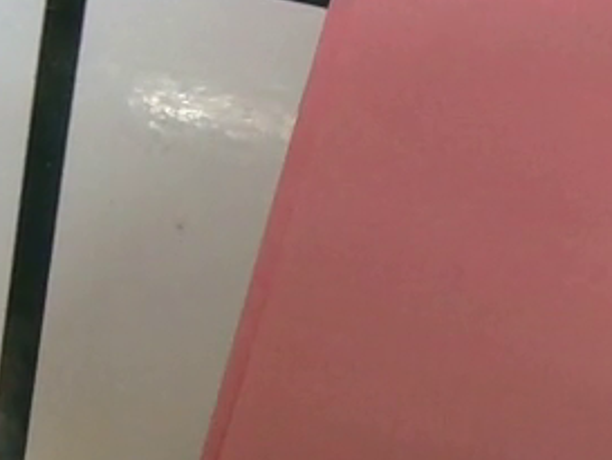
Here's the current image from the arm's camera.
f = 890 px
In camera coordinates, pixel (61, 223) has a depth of 95mm.
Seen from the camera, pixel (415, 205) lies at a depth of 88mm.
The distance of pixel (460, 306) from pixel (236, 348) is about 23mm.
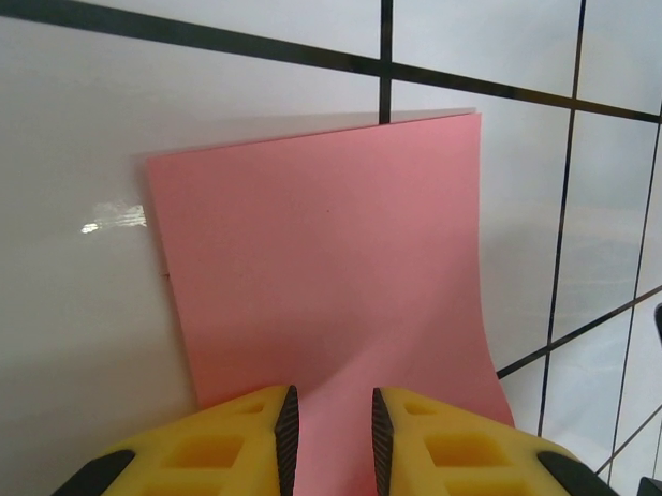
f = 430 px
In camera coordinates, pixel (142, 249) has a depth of 74mm.
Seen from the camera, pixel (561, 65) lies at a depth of 152mm.
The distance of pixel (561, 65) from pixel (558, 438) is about 168mm.
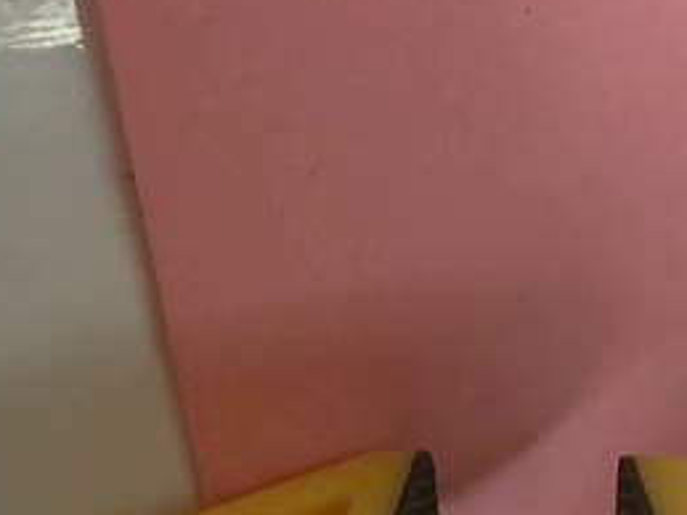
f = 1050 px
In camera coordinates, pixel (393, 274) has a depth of 91mm.
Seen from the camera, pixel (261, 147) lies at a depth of 82mm.
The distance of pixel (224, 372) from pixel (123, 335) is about 9mm.
